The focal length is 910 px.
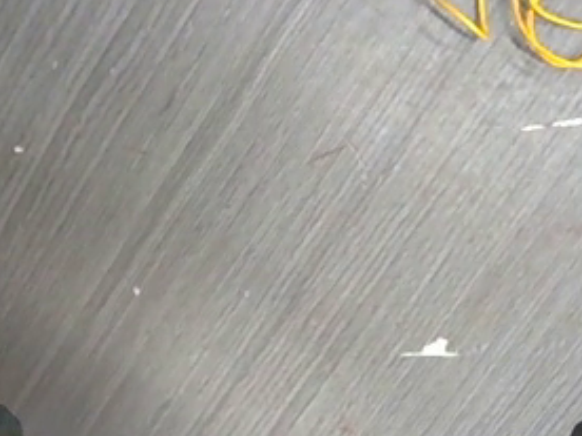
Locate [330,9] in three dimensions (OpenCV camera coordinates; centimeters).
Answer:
(1.5, -7.9, 36.2)

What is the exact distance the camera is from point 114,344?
38.5cm

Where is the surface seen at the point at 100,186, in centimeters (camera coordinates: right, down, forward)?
(-7.7, -1.2, 37.4)

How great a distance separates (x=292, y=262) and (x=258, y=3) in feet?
0.337

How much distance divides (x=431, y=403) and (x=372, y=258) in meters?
0.070

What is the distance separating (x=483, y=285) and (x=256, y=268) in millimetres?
95

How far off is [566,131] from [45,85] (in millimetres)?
207

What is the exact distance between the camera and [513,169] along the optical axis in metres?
0.372

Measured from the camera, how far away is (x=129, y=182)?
0.373 metres

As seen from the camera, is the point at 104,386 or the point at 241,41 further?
the point at 104,386

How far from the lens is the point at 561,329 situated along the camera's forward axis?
1.256 feet

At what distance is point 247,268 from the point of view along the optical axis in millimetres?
379

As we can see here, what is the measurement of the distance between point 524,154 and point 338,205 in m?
0.077

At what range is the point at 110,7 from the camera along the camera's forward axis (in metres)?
0.362

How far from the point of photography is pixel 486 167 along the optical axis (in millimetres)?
372

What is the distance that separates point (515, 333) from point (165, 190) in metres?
0.158

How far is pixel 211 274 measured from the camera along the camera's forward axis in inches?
14.95

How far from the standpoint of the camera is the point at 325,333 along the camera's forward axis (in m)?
0.384

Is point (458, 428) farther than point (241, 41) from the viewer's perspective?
Yes

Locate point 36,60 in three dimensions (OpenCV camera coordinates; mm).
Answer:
(-99, -61, 365)
